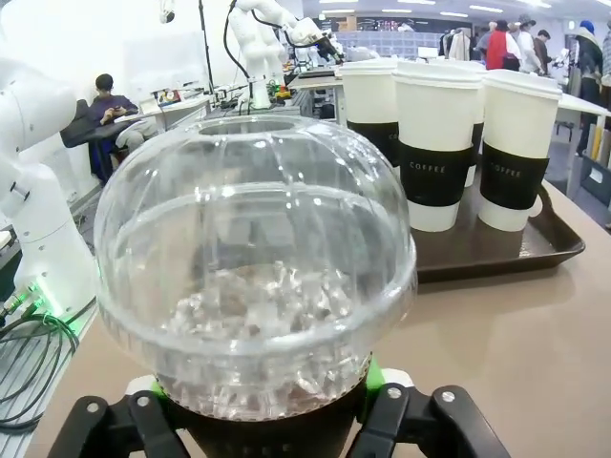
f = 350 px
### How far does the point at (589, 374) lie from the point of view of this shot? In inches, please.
Approx. 7.0 inches

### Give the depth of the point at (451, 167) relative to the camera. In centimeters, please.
Approx. 31.3 centimeters

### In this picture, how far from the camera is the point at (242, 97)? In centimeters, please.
Approx. 201.0 centimeters

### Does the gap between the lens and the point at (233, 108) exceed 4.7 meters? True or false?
False

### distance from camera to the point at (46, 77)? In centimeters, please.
Approx. 40.0 centimeters

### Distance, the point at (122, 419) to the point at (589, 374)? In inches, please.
Approx. 11.2 inches

